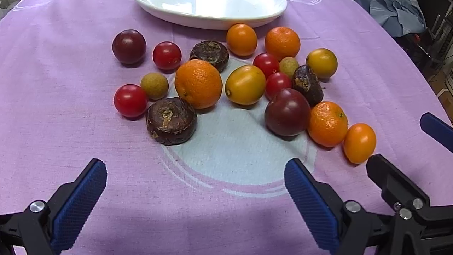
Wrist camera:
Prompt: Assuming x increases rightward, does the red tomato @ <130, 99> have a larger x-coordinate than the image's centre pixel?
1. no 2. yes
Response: 1

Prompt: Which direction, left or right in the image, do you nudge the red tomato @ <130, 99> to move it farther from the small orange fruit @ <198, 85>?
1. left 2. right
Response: 1

